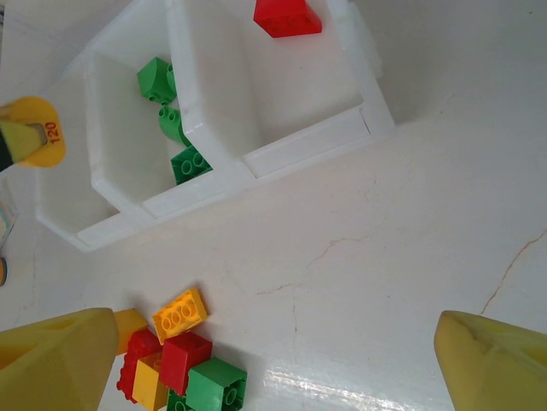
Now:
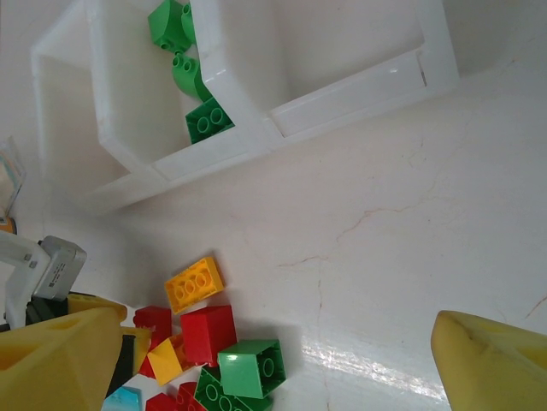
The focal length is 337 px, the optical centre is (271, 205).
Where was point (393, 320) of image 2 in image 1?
[359, 339]
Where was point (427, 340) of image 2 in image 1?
[389, 356]
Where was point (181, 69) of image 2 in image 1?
[166, 119]
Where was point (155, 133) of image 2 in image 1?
[143, 175]
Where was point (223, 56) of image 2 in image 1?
[200, 112]
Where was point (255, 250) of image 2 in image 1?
[235, 280]
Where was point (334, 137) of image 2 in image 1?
[302, 176]
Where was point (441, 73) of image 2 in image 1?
[381, 124]
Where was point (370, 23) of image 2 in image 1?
[327, 80]
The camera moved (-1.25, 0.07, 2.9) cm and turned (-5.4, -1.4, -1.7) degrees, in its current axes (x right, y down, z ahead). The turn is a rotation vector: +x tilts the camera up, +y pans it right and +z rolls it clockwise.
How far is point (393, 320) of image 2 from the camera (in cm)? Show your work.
In image 1: (359, 339)
Lens distortion: small
Without the rotation = (359, 339) rotated by (5.4, 1.4, 1.7) degrees = (361, 307)
Disparity in x = 361 - 393 = -32 px
Pixels from centre = 361 - 271 = 90 px
Depth = (focal length * move right - pixels from centre * move ahead) / disparity = (337 * (-1.25) - 90 * 2.9) / (-32) = (-421.25 - 261) / (-32) = -682.25 / (-32) = 21.3 cm
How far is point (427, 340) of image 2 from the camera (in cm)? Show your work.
In image 1: (389, 356)
Lens distortion: small
Without the rotation = (389, 356) rotated by (5.4, 1.4, 1.7) degrees = (390, 324)
Disparity in x = 390 - 427 = -37 px
Pixels from centre = 390 - 271 = 119 px
Depth = (focal length * move right - pixels from centre * move ahead) / disparity = (337 * (-1.25) - 119 * 2.9) / (-37) = (-421.25 - 345.1) / (-37) = -766.35 / (-37) = 20.7 cm
